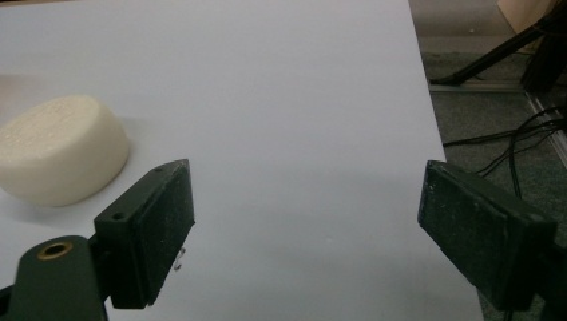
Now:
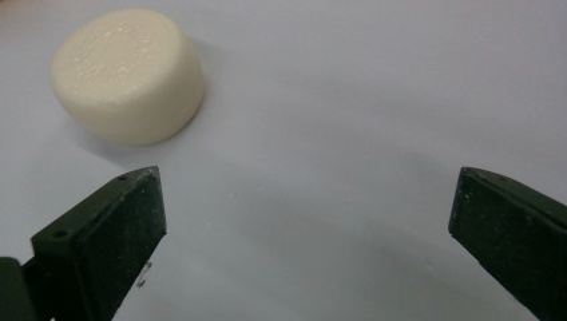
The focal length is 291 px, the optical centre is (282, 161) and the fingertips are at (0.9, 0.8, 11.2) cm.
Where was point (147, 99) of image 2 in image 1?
[68, 153]
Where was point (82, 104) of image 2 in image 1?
[7, 167]
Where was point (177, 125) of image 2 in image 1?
[102, 178]
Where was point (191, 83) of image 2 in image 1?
[113, 138]
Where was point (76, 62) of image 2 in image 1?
[7, 138]
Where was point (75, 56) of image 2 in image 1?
[7, 135]
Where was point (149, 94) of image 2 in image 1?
[69, 148]
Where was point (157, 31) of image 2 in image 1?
[79, 105]
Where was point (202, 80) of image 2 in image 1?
[126, 141]
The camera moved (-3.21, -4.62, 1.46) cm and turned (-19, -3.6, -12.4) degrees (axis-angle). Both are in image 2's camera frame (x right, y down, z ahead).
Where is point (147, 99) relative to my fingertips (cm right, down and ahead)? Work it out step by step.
Same point in image 1: (68, 153)
Lens distortion: small
Without the rotation = (68, 153) rotated by (19, 3.6, 12.4) degrees = (94, 7)
Parallax in y = 7 - 99 = -92 px
Pixels from centre = 7 - 161 = -154 px
Depth = (focal length * move down - pixels from centre * move ahead) / parallax = (291 * (-4.62) - (-154) * 1.46) / (-92) = (-1344.42 - (-224.84)) / (-92) = -1119.58 / (-92) = 12.2 cm
Right of the camera = (x - centre x) * depth / focal length = (147 - 282) * 12.2 / 291 = -5.7 cm
Down from the camera = (y - centre y) * depth / focal length = (99 - 161) * 12.2 / 291 = -2.6 cm
Offset = (right, down, depth) - fingertips = (-5.7, -2.6, 12.2) - (0.9, 0.8, 11.2) = (-6.6, -3.4, 1.0) cm
If I closed now, would that point be between the fingertips? no
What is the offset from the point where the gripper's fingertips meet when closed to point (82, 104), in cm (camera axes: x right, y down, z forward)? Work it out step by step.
Same point in image 1: (7, 167)
Lens distortion: small
Without the rotation = (7, 167) rotated by (19, 3.6, 12.4) degrees = (35, 10)
Parallax in y = 10 - 104 = -94 px
Pixels from centre = 10 - 161 = -151 px
Depth = (focal length * move down - pixels from centre * move ahead) / parallax = (291 * (-4.62) - (-151) * 1.46) / (-94) = (-1344.42 - (-220.46)) / (-94) = -1123.96 / (-94) = 12.0 cm
Right of the camera = (x - centre x) * depth / focal length = (82 - 282) * 12.0 / 291 = -8.2 cm
Down from the camera = (y - centre y) * depth / focal length = (104 - 161) * 12.0 / 291 = -2.4 cm
Offset = (right, down, depth) - fingertips = (-8.2, -2.4, 12.0) - (0.9, 0.8, 11.2) = (-9.1, -3.2, 0.8) cm
If I closed now, would that point be between the fingertips? no
